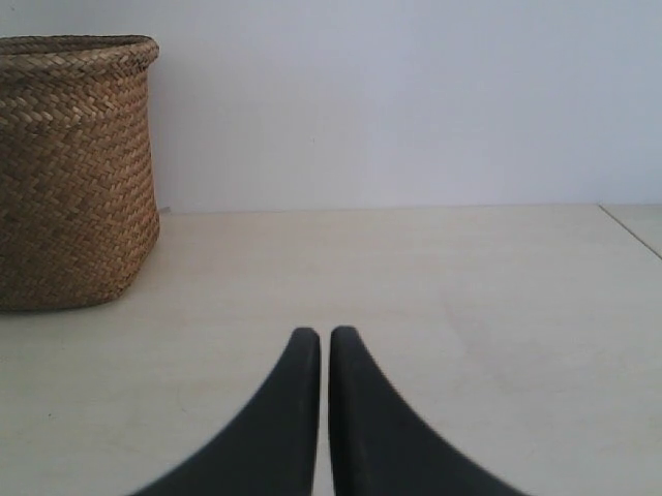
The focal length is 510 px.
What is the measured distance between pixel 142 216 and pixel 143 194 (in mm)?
24

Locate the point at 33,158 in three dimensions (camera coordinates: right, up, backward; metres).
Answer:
(-0.258, 0.059, -0.451)

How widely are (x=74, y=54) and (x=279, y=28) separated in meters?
0.259

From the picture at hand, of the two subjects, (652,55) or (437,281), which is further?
(652,55)

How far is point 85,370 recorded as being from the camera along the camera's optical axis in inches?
17.26

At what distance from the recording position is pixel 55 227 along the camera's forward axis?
48.3 centimetres

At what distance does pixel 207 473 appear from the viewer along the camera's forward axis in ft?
0.203

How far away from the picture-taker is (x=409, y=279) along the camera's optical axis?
1.842 feet

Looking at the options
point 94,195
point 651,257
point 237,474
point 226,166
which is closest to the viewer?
point 237,474

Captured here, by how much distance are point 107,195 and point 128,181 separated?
3.2 centimetres

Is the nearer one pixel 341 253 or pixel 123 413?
pixel 123 413

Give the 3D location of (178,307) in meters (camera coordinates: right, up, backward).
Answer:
(-0.153, -0.083, -0.523)

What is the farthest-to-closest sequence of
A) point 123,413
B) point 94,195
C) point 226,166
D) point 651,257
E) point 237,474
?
point 226,166, point 651,257, point 94,195, point 123,413, point 237,474

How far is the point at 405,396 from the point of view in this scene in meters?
0.401

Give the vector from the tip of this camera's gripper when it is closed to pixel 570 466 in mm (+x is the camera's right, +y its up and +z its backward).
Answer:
(160, -127, -219)

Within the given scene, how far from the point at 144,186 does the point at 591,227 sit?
55.8 centimetres

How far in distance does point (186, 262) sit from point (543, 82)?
0.508 metres

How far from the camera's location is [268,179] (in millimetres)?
718

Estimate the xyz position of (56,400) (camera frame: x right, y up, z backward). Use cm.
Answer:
(-21.5, -13.7, -40.6)

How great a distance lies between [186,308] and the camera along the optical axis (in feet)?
1.707

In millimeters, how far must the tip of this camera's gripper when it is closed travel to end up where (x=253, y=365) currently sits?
335

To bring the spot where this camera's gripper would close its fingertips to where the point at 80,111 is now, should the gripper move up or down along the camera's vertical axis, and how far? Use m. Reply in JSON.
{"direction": "up", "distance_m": 0.136}

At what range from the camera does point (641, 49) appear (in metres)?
0.653

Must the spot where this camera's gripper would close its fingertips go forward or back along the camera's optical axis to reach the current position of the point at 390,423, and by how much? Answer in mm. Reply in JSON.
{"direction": "back", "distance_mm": 43}

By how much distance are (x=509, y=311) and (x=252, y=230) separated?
0.344 metres

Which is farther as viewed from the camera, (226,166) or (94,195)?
(226,166)

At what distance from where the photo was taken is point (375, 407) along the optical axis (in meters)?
0.081
